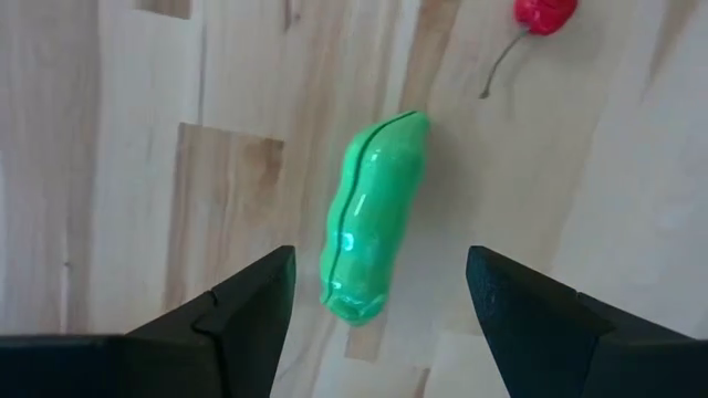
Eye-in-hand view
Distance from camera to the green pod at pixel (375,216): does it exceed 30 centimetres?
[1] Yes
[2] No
2
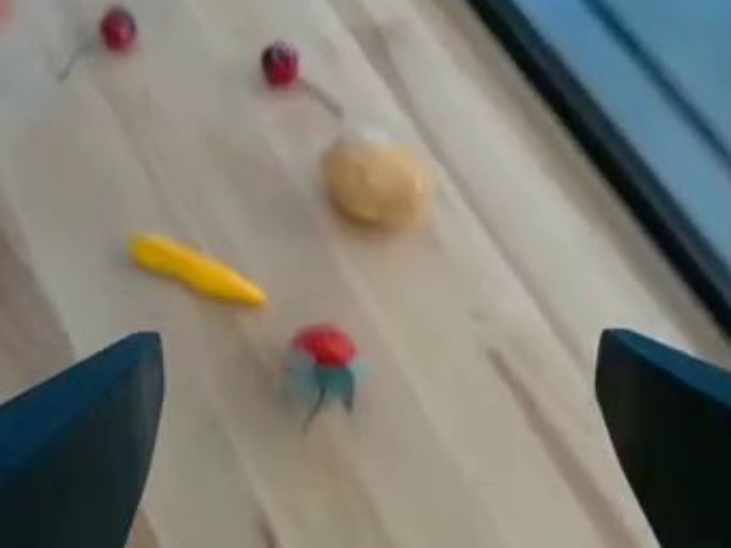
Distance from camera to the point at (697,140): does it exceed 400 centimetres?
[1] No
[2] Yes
1
